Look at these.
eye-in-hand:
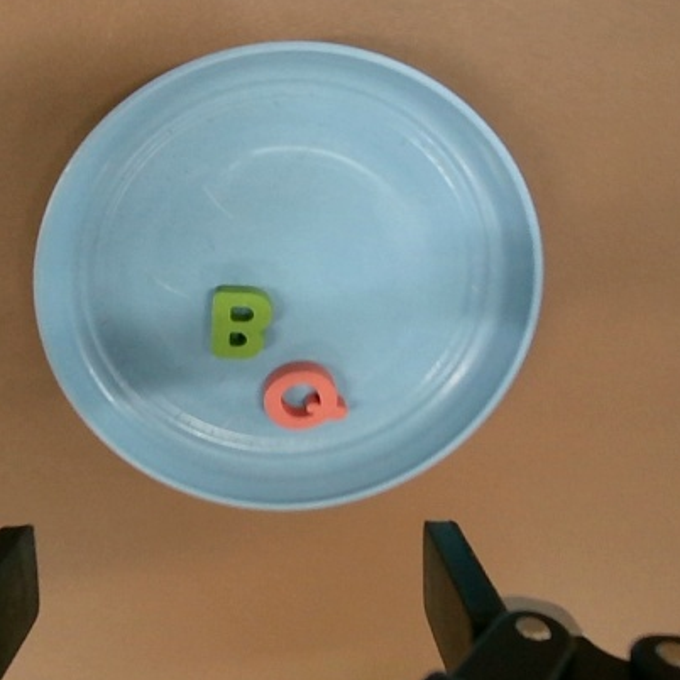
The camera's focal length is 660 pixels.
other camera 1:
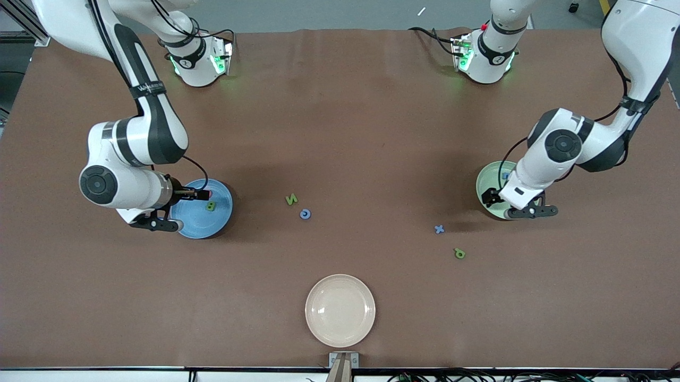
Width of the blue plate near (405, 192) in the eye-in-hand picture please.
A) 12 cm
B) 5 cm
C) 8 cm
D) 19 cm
D) 19 cm
